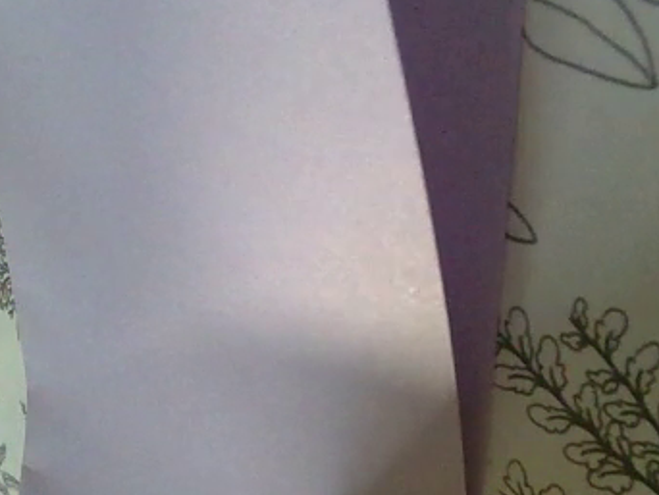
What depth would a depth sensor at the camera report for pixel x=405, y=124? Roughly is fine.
7 cm.
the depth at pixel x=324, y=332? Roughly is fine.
8 cm.
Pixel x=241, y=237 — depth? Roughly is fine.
9 cm.
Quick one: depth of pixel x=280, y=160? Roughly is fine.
8 cm.
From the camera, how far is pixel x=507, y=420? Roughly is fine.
7 cm.
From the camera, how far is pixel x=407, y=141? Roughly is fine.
7 cm.
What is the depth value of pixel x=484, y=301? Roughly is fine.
7 cm.
